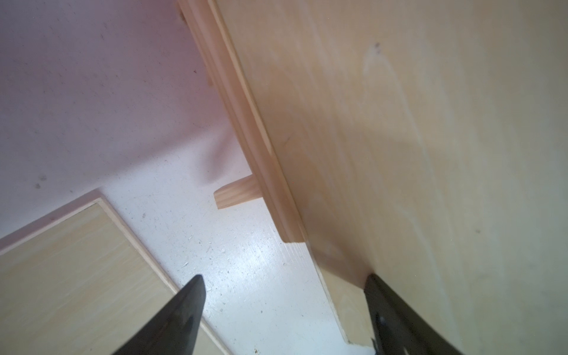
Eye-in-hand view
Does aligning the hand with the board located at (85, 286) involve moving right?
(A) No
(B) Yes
(A)
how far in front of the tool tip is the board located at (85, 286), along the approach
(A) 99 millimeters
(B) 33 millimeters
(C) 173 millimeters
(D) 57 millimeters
(B)
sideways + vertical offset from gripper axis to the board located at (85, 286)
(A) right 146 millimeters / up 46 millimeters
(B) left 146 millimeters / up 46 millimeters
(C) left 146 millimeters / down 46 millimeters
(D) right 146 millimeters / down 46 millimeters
(C)
